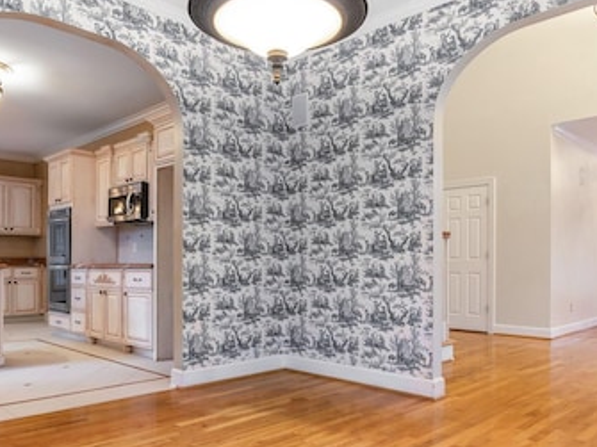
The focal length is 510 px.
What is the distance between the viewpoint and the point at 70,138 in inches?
316

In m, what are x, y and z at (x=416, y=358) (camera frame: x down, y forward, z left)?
(1.01, 3.75, -0.86)

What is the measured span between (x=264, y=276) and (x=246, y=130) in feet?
4.19

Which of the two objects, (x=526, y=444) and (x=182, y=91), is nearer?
(x=526, y=444)

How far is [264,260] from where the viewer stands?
4.51m

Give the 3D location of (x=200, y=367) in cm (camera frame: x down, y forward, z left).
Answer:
(116, 400, 79)

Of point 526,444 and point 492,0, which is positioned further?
point 492,0

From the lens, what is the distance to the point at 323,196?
4.48 m

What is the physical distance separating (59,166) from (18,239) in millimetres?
2477

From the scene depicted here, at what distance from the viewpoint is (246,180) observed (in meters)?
4.47

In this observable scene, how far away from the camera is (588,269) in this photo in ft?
25.9

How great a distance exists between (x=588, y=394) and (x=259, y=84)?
362 centimetres

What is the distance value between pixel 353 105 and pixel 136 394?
9.35 ft

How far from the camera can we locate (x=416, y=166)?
391cm

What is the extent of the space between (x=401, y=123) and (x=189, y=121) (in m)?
1.65

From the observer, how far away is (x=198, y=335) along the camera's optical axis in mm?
4019

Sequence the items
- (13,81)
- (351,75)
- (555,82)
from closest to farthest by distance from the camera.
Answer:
(351,75) → (13,81) → (555,82)

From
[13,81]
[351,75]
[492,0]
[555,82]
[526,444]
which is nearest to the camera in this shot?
[526,444]

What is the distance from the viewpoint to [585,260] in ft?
25.5

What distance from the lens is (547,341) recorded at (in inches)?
253

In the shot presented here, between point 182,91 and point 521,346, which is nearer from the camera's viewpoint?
point 182,91

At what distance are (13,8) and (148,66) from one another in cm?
94

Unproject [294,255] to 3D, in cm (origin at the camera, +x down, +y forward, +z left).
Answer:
(31, 465, 4)
